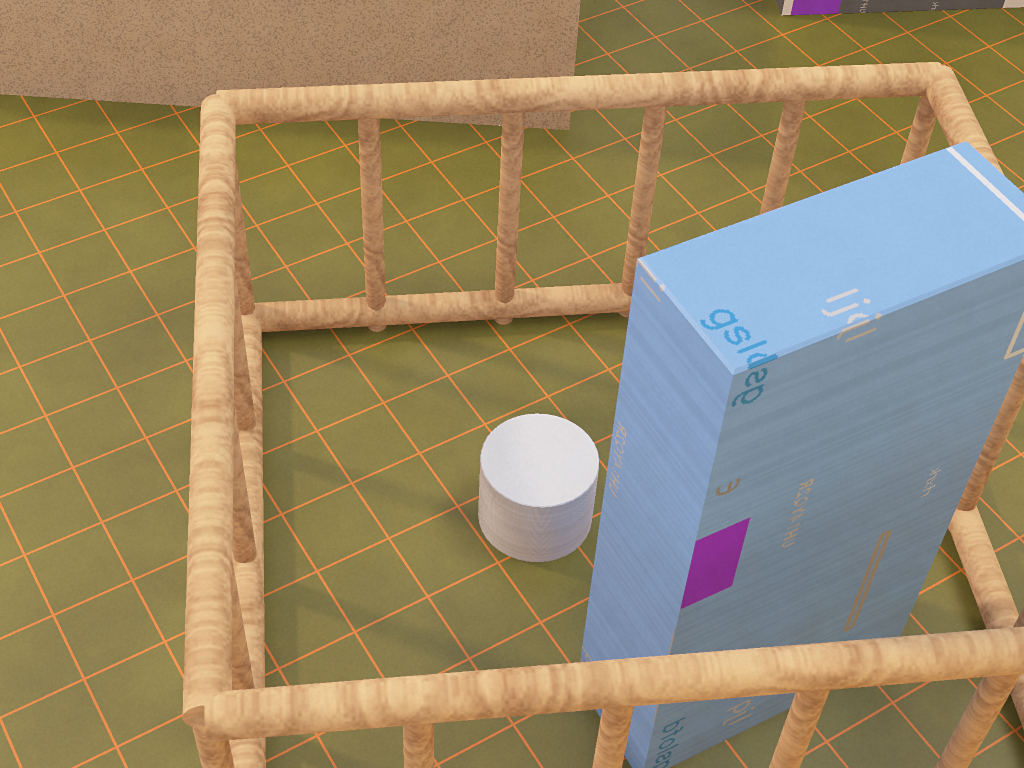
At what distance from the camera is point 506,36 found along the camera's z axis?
62.2cm

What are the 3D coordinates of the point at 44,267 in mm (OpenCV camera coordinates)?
(-182, -45, 590)

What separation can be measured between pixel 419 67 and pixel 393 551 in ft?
0.75

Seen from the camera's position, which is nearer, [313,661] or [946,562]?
[313,661]

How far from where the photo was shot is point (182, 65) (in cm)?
64.1

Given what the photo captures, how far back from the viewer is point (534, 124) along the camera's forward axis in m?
0.66

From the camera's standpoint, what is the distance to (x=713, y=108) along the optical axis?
67.1 centimetres

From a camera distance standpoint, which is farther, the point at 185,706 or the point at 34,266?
the point at 34,266

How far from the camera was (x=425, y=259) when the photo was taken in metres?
0.60

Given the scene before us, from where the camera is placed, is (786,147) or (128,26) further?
(128,26)

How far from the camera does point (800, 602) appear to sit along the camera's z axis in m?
0.42

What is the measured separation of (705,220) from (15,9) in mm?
297

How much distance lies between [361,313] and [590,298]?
87 millimetres

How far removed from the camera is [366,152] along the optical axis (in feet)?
1.67

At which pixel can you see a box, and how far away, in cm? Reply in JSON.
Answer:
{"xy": [801, 425], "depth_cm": 34.7}

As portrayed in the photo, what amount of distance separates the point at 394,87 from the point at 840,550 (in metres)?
0.21

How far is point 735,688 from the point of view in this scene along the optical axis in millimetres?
356

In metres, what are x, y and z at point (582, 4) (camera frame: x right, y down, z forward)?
(0.033, -0.180, 0.719)
